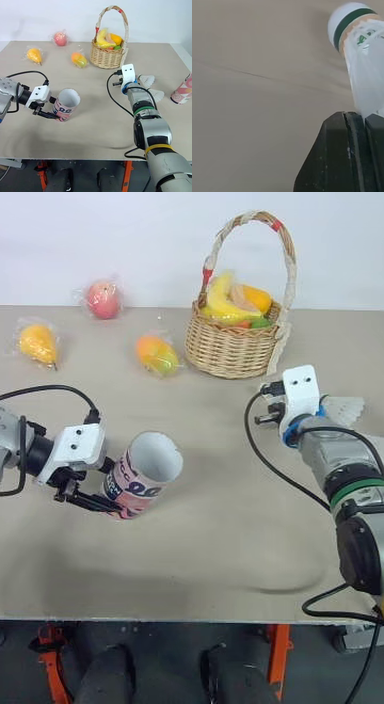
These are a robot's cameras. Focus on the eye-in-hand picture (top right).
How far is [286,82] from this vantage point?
12.7 centimetres

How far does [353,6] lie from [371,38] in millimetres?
22

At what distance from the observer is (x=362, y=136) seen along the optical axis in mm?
71

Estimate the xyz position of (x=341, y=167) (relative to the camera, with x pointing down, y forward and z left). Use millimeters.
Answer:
(17, 61, -12)

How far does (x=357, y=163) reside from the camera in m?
0.06

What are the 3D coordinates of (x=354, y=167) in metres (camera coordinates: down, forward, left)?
(0.017, 0.061, -0.016)

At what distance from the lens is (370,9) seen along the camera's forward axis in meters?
0.13

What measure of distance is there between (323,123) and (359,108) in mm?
28

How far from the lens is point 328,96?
12.4 cm

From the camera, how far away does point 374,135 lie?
6.9 centimetres

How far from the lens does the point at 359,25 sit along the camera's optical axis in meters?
0.12

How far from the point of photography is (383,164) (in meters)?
0.06

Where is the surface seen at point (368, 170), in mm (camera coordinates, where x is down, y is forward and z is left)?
(18, 61, -19)

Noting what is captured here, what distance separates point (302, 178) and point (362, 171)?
1.5cm

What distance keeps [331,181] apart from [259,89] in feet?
0.24

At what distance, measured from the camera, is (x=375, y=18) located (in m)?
0.12
